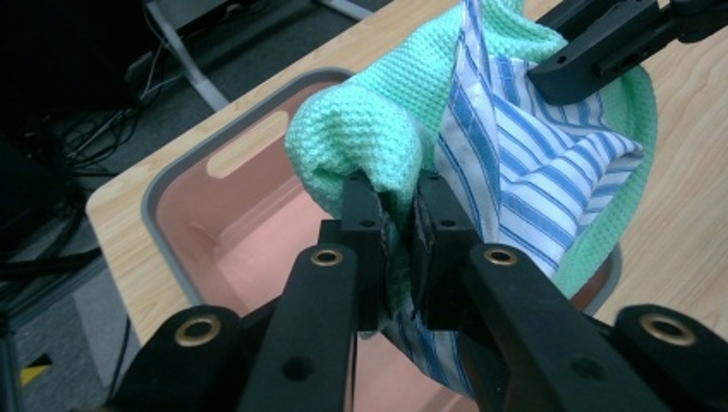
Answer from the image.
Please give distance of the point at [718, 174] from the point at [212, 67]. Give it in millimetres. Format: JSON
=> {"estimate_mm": 1795}
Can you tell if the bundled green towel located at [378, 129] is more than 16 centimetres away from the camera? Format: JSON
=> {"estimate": false}
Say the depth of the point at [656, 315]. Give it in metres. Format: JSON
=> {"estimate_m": 0.061}
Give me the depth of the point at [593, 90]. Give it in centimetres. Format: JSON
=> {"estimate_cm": 13.8}
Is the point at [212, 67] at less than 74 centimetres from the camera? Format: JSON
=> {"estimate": false}
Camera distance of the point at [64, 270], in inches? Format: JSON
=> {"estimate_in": 46.3}
